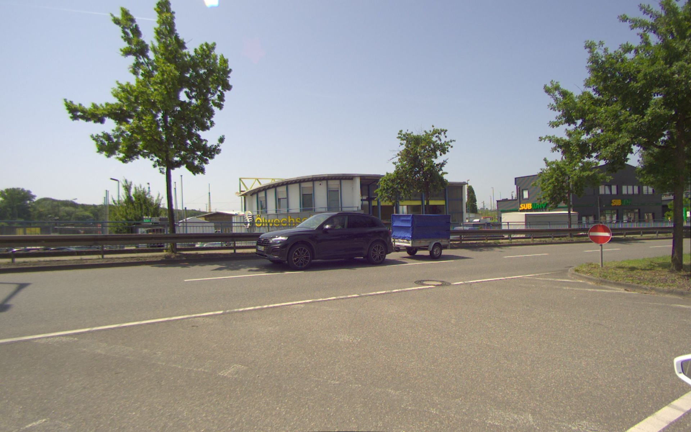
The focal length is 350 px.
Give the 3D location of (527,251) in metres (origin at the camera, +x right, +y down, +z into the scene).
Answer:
(8.04, 1.41, 15.94)

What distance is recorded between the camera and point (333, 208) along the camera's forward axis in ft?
96.7

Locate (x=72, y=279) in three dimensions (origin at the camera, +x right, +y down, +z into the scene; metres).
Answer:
(-6.09, 1.29, 7.84)

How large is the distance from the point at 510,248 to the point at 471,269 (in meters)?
7.92

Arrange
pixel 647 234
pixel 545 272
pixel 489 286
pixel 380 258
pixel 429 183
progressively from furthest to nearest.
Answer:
1. pixel 647 234
2. pixel 429 183
3. pixel 380 258
4. pixel 545 272
5. pixel 489 286

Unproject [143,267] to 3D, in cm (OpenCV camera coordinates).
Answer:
(-580, 132, 1005)

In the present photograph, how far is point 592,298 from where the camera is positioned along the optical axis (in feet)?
21.9

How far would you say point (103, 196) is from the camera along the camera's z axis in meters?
24.6

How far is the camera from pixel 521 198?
148ft

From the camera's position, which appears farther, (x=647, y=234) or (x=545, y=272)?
(x=647, y=234)

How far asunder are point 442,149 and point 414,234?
720cm

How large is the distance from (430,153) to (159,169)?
38.4 feet

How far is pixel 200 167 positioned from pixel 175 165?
1.47m

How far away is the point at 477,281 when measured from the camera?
8.44m

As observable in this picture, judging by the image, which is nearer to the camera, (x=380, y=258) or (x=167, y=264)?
(x=167, y=264)

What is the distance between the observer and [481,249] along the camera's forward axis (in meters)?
16.2

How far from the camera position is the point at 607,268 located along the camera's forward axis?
9423 millimetres

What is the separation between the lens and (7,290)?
679 centimetres

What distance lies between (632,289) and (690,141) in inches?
252

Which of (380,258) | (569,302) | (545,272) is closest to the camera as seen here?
(569,302)

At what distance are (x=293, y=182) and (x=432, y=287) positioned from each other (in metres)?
24.3

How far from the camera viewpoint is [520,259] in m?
13.2

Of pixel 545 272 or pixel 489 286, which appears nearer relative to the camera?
pixel 489 286
